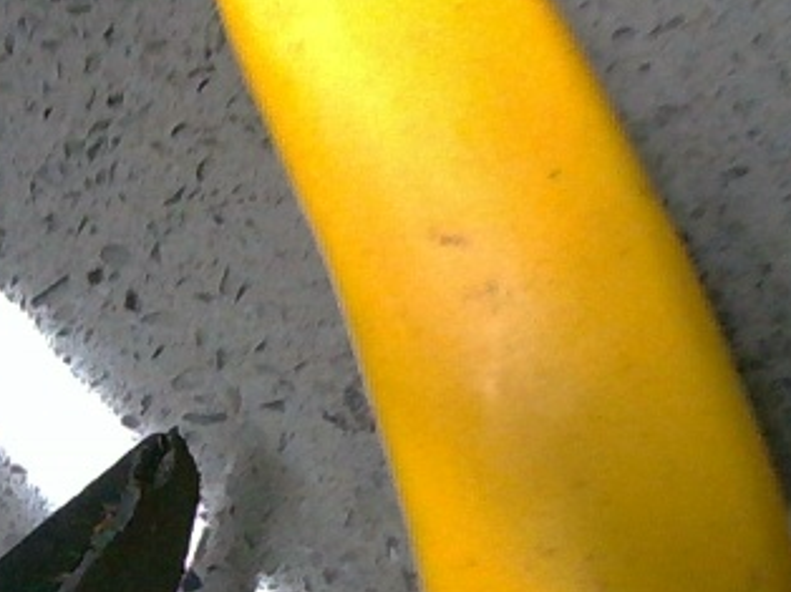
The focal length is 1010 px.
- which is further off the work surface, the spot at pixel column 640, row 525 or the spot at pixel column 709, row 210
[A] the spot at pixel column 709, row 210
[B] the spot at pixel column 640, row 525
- [B]
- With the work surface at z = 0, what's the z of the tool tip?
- 2.2 cm
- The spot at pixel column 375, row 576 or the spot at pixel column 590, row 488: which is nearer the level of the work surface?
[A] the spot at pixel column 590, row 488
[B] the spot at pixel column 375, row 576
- [B]
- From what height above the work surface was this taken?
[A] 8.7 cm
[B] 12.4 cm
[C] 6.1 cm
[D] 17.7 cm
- [B]
